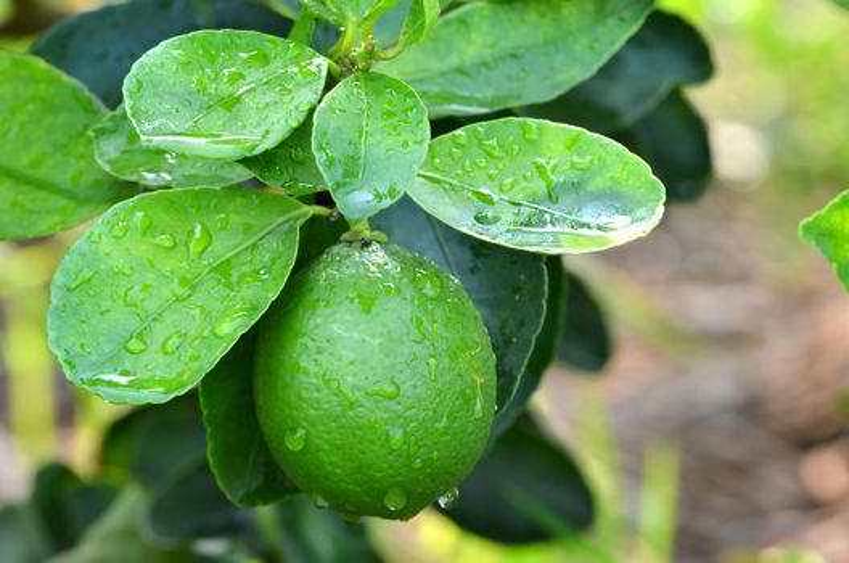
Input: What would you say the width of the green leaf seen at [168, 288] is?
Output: About 3.6cm, judging by the image.
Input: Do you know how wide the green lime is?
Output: The green lime: about 4.7cm.
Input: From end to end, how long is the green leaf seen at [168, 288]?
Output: It's about 5.6cm long.
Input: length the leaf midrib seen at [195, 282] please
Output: It's 5.4cm long.
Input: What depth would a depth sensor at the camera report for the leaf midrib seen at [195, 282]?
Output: That's 39.7cm.
